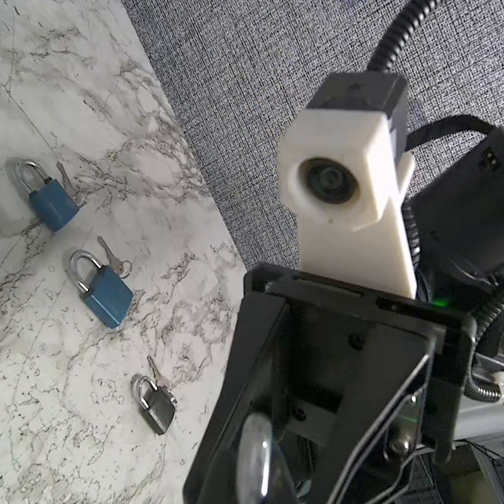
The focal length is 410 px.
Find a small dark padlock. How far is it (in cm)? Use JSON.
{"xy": [156, 400], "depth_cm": 39.0}
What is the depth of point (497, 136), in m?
0.203
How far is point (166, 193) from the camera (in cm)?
57.7
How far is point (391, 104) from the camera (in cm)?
12.9
